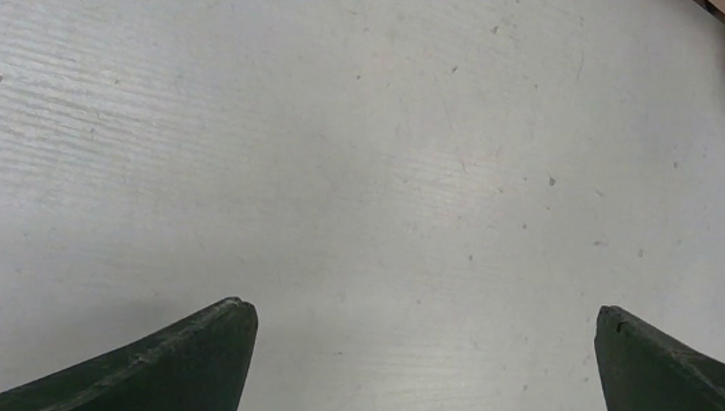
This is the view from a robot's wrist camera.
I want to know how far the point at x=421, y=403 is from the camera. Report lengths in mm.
275mm, roughly.
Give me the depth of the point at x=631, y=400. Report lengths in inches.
4.4in or so.
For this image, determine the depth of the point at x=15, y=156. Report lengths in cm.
It's about 20.1cm away.
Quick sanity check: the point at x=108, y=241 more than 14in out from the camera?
No.
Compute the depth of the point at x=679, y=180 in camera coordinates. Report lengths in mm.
Close to 371mm.
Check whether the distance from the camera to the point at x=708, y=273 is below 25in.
Yes.
